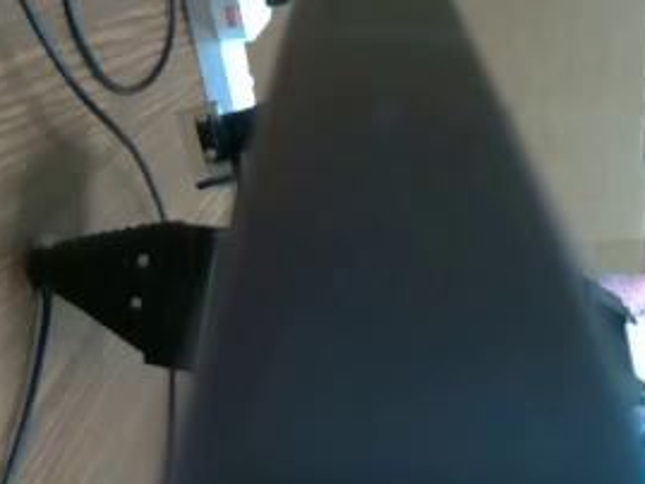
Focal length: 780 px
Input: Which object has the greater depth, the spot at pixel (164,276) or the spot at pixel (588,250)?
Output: The spot at pixel (588,250).
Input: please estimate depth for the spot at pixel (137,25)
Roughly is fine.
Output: 54 cm.
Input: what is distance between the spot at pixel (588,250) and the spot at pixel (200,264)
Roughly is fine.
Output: 80 cm.
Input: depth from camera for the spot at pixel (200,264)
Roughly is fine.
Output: 37 cm.
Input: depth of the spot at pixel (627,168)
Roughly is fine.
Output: 99 cm.
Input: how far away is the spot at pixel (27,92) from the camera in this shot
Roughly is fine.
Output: 40 cm.
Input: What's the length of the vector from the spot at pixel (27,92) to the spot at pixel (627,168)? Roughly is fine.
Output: 80 cm.
